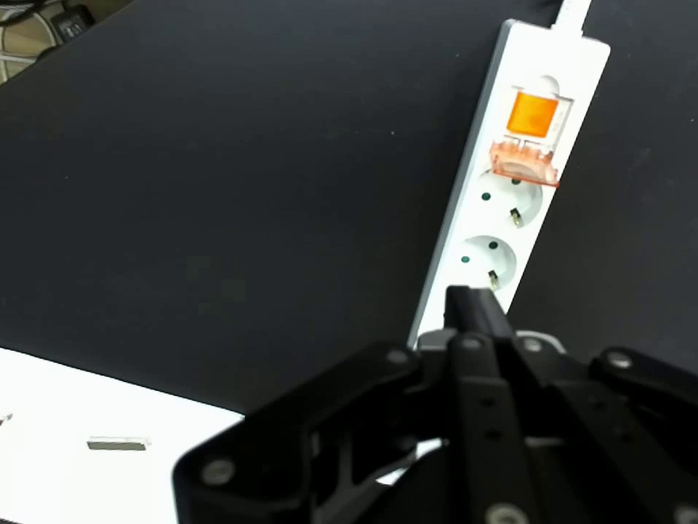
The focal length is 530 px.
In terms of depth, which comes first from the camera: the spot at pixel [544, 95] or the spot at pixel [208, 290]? spot at pixel [544, 95]
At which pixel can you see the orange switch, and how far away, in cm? [534, 113], 26.9 centimetres
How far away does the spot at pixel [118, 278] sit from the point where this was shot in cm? 39.5
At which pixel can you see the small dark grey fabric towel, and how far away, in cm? Not in the image.
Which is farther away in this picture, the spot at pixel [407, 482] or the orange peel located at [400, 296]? Can't see any orange peel.
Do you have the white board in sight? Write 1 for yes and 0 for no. 1
